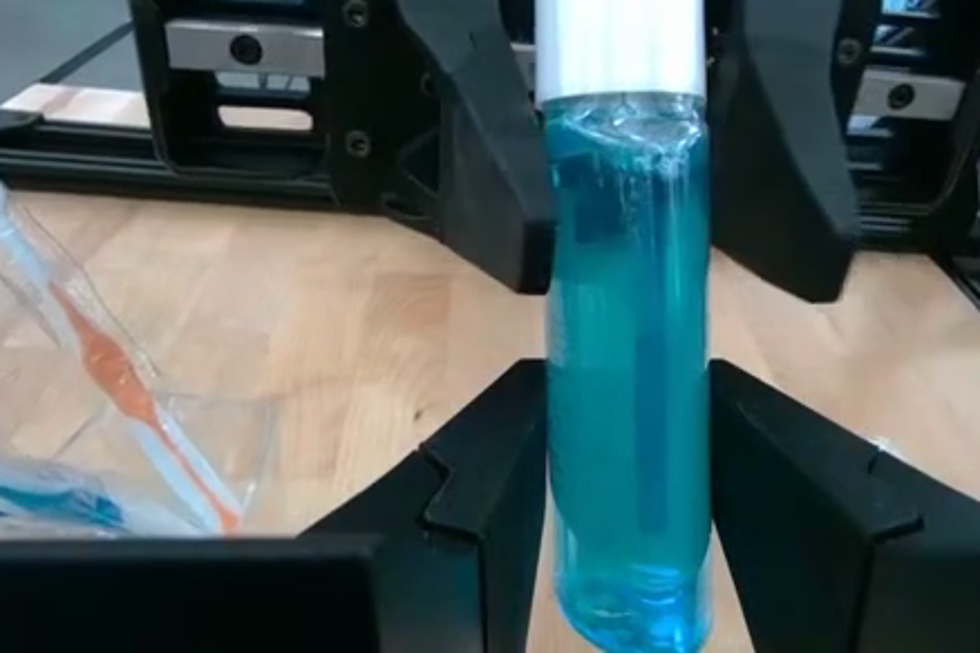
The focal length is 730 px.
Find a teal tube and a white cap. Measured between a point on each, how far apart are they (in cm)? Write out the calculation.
Teal tube: at (627, 296), depth ≈ 8.7 cm
White cap: at (618, 12), depth ≈ 8.7 cm
Gap across the image ≈ 3.4 cm
Depth gap = 8.7 - 8.7 = 0.0 cm
Total distance = √(gap across the image² + depth gap²) = √(3.4² + 0.0²) = 3.4 cm
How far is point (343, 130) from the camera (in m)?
0.139
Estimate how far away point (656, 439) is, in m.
0.087
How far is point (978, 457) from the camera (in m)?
0.382
